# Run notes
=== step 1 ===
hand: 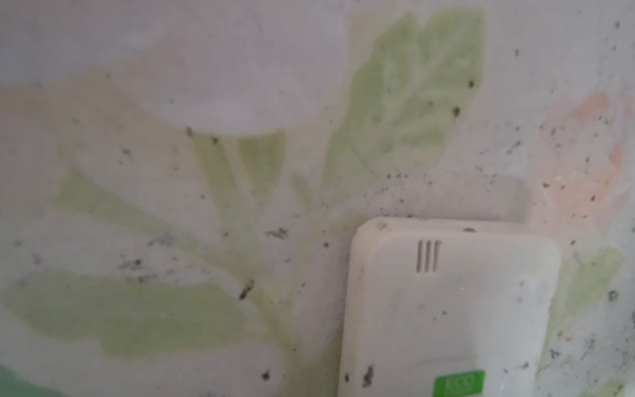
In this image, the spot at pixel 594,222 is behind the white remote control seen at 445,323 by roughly 2.3 centimeters.
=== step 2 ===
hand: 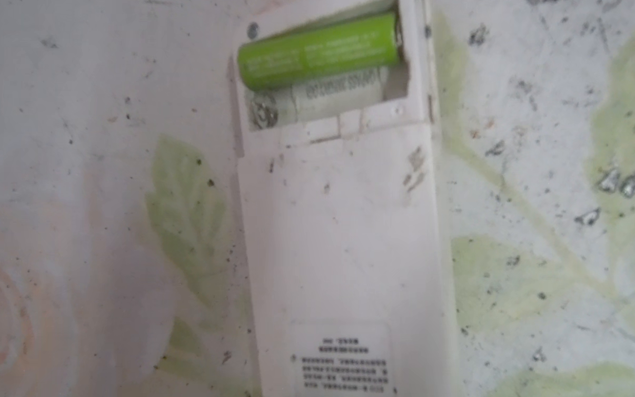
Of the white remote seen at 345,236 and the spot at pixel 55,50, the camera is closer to the white remote seen at 345,236.
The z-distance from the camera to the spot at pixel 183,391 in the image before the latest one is 8.9 centimeters.
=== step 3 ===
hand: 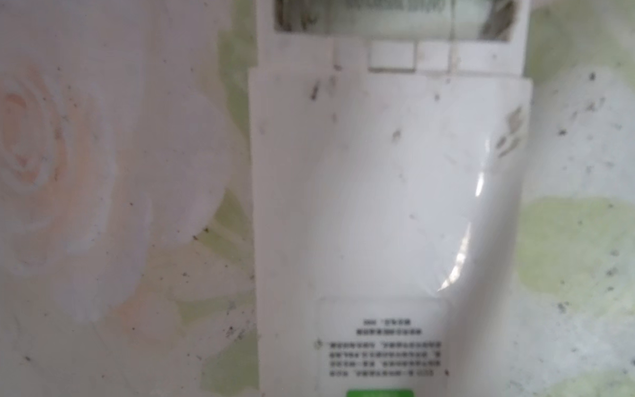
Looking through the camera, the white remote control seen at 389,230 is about 7.0 centimeters away.
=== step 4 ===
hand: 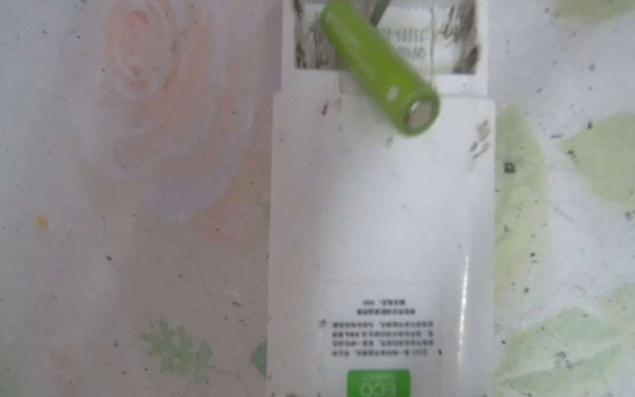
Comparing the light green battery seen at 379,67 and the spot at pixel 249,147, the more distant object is the spot at pixel 249,147.
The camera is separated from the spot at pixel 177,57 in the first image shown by 7.9 centimeters.
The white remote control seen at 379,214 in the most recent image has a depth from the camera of 8.2 centimeters.
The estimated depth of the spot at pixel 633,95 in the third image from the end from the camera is 8.3 centimeters.
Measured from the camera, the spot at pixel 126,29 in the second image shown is 13.5 centimeters away.
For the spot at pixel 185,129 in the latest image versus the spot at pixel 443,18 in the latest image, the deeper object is the spot at pixel 185,129 in the latest image.
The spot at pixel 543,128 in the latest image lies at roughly 9.2 centimeters from the camera.
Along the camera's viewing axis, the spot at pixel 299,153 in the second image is 9.3 centimeters out.
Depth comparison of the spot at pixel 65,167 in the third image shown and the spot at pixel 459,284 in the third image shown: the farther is the spot at pixel 65,167 in the third image shown.
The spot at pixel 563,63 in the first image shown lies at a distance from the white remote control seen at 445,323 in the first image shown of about 7.5 centimeters.
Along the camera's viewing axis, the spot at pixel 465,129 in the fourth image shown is 8.1 centimeters out.
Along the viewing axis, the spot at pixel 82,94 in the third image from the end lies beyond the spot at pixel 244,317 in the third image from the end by 2.2 centimeters.
